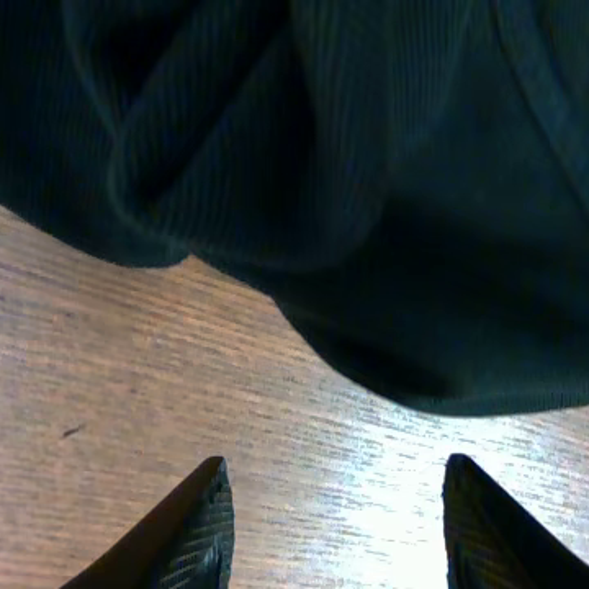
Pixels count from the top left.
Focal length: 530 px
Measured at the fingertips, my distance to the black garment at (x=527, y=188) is 7.8 centimeters.
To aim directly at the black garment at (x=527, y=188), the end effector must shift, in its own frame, up.
